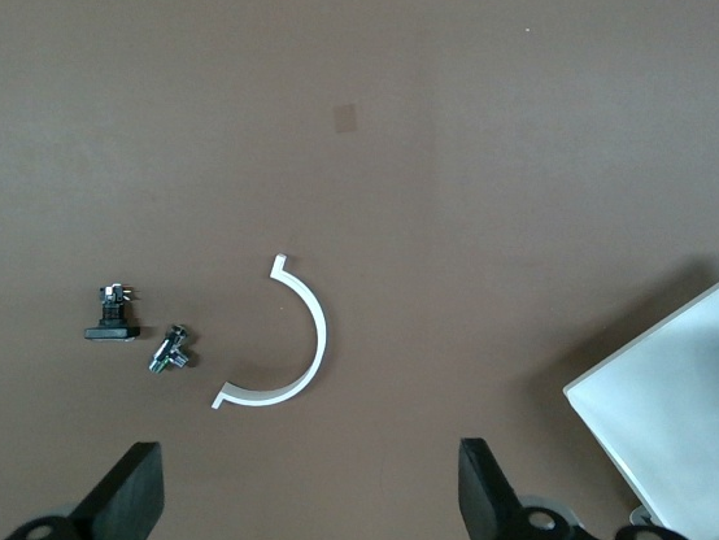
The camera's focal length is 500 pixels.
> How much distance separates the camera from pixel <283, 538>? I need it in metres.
approx. 0.620 metres
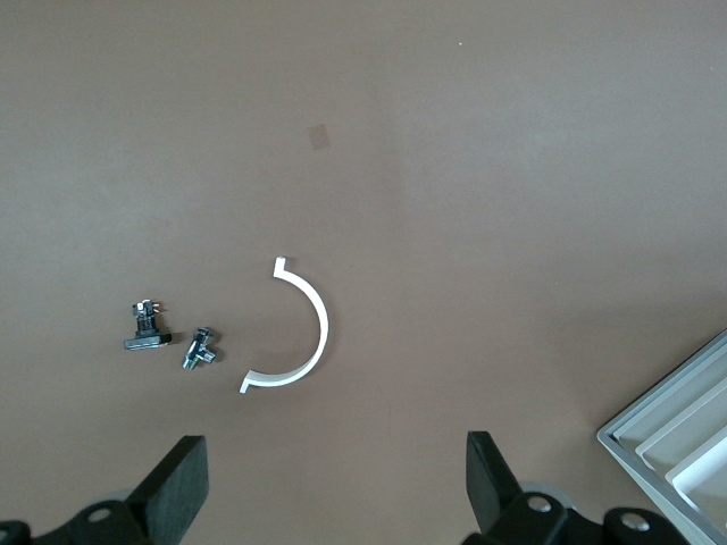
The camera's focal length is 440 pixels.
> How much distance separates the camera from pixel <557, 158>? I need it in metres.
approx. 0.576 metres
